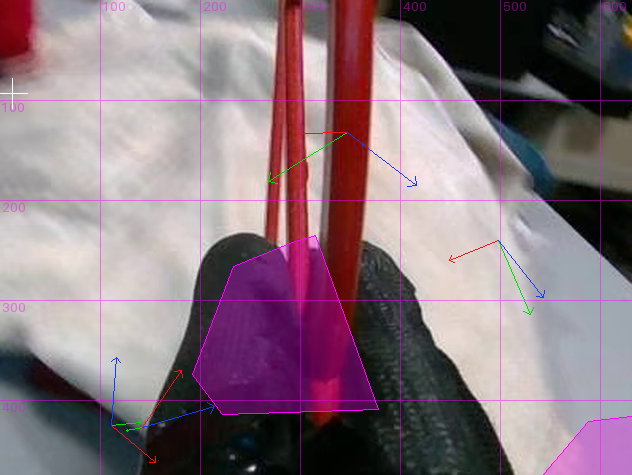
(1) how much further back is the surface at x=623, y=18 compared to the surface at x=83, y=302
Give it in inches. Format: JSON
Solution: {"answer_in": 32.1}
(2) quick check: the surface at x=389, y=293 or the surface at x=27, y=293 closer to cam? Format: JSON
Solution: {"answer": "surface at x=389, y=293"}
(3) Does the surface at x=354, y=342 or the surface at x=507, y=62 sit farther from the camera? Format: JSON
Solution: {"answer": "surface at x=507, y=62"}
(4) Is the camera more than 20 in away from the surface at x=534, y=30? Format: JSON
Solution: {"answer": true}
